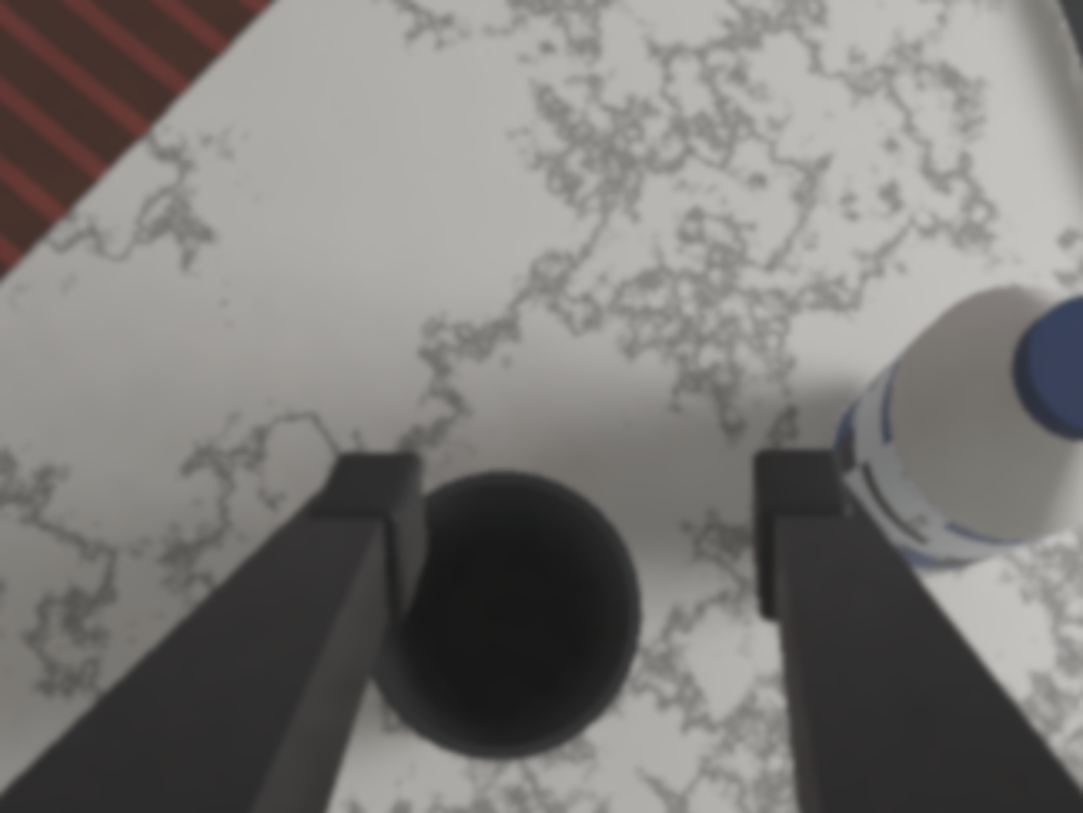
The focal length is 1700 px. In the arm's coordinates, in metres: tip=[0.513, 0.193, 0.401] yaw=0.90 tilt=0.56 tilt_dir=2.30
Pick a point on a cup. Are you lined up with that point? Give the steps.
Cup: pixel (513, 620)
Where the gripper would land: (532, 654)
Error right in the picture: about -0.005 m
Error up in the picture: about 0.010 m
Picture right, in the arm's axes = (cos(yaw), sin(yaw)) = (cos(0.90), sin(0.90)) = (0.622, 0.783)
Picture up, in the arm's axes = (-sin(yaw), cos(yaw)) = (-0.783, 0.622)
Move = error right * picture right + error up * picture up = -0.005 * (0.622, 0.783) + 0.010 * (-0.783, 0.622) = (-0.011, 0.002) m
New position = tip + move = (0.513, 0.193) + (-0.011, 0.002) = (0.502, 0.195) m
Distance to move = sqrt((-0.011)^2 + 0.002^2) = 0.011 m
Lined up (within 0.02 m)? 0.011 < 0.02, so yes
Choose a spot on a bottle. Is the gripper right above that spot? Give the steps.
Bottle: pixel (1001, 423)
Where the gripper would land: (532, 654)
Error right in the picture: about 0.103 m
Error up in the picture: about 0.044 m
Picture right, in the arm's axes = (cos(yaw), sin(yaw)) = (cos(0.90), sin(0.90)) = (0.622, 0.783)
Picture up, in the arm's axes = (-sin(yaw), cos(yaw)) = (-0.783, 0.622)
Move = error right * picture right + error up * picture up = 0.103 * (0.622, 0.783) + 0.044 * (-0.783, 0.622) = (0.030, 0.108) m
New position = tip + move = (0.513, 0.193) + (0.030, 0.108) = (0.543, 0.301) m
Distance to move = sqrt(0.030^2 + 0.108^2) = 0.112 m
Lined up (within 0.02 m)? 0.112 >= 0.02, so no
